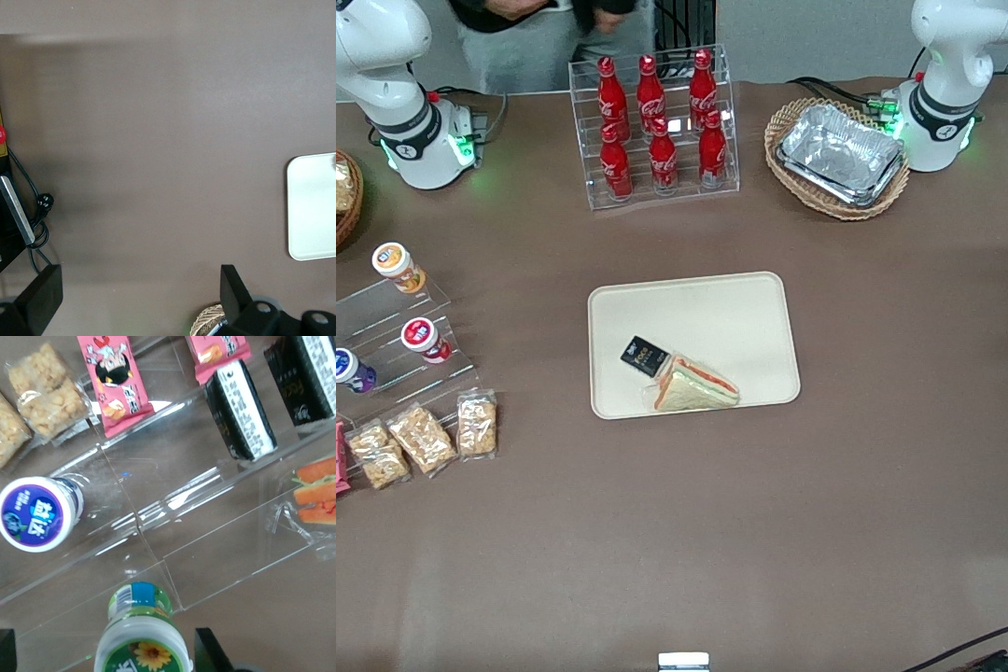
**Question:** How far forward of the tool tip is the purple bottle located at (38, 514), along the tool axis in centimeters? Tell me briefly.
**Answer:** The purple bottle located at (38, 514): 7.0 centimeters.

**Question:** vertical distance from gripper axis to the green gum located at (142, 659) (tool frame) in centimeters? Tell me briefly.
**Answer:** Move 2.1 centimeters down.

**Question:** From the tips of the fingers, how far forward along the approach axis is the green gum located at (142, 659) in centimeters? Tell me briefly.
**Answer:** 0.9 centimeters along the approach axis.

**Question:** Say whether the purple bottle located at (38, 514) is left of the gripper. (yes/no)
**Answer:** Yes

